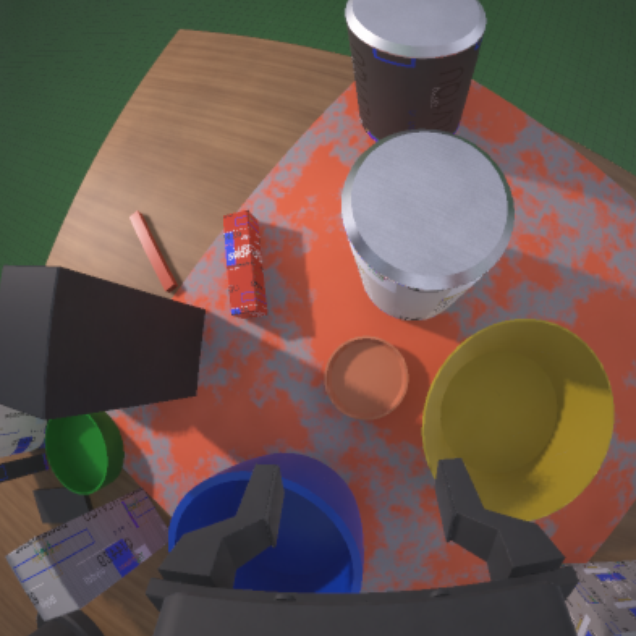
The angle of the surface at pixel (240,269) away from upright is 90°.
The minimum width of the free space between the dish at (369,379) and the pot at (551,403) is 2.0 centimeters.
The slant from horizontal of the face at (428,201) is 0°.
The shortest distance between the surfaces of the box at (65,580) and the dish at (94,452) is 1.4 centimeters.
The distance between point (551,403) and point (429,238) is 16.5 centimeters.
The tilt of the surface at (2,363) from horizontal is 0°.
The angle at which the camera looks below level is 79°.
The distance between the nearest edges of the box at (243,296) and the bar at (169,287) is 4.8 centimeters.
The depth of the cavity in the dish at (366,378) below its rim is 0.7 centimeters.
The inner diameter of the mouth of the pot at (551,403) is 10.9 centimeters.
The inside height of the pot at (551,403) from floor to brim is 4.8 centimeters.
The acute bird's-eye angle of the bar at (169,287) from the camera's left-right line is 57°.
